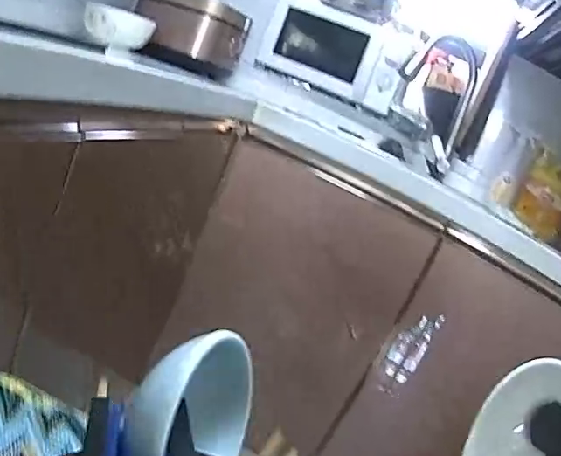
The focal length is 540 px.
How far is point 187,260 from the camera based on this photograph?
1.10m

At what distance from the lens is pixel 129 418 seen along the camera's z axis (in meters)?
0.10

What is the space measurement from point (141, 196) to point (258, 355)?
1.798 ft

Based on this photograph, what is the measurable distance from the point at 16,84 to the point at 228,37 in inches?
43.79

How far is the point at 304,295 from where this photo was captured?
3.609 ft

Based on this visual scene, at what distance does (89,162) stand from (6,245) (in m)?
0.13

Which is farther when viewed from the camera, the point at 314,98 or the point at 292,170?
the point at 314,98

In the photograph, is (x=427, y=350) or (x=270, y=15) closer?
(x=427, y=350)

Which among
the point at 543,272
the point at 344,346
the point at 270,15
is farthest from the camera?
the point at 270,15

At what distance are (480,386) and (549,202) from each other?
2.074 ft

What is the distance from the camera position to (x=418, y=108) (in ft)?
4.86

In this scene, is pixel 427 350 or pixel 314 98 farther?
pixel 314 98

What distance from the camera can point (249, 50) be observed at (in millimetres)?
1578

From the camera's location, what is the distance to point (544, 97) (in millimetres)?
1444

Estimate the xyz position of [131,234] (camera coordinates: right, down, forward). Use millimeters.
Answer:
(-210, 9, 739)

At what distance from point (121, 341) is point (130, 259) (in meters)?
0.21

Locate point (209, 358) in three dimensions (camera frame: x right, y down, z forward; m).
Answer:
(-0.018, 0.034, 0.136)

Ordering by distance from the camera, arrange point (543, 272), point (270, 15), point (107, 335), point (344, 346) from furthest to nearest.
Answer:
point (270, 15), point (344, 346), point (543, 272), point (107, 335)

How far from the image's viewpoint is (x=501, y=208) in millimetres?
1467

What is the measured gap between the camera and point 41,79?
378 mm

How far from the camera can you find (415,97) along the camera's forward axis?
1482 millimetres

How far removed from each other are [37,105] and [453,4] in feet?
4.73

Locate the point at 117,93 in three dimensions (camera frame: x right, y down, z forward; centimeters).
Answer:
(-15.8, -13.7, 50.9)
